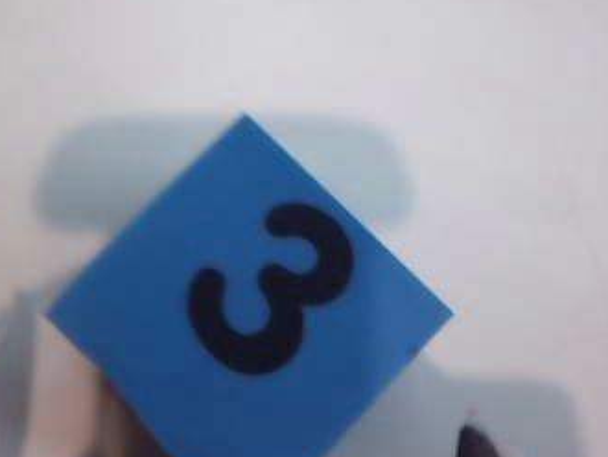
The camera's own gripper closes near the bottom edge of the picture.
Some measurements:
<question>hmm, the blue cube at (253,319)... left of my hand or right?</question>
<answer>right</answer>
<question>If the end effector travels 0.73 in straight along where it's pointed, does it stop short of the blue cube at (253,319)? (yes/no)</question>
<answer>Yes.</answer>
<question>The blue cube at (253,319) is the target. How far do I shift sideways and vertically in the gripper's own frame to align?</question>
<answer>Right by 0.5 in, down by 0.8 in.</answer>
